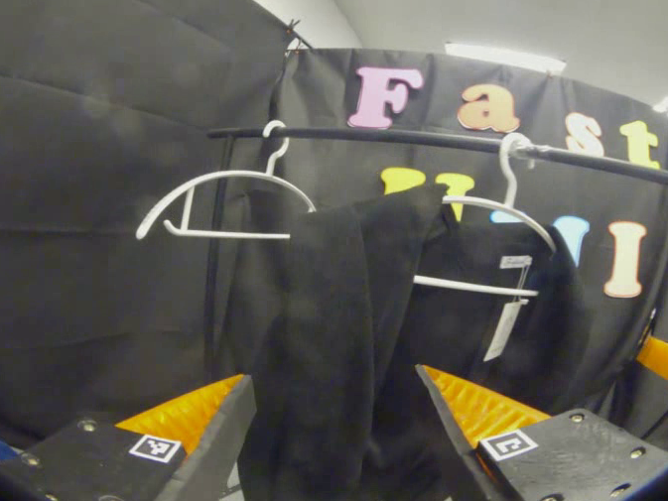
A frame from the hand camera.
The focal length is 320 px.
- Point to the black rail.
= (589, 160)
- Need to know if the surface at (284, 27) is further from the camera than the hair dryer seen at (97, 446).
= no hair dryer in this image
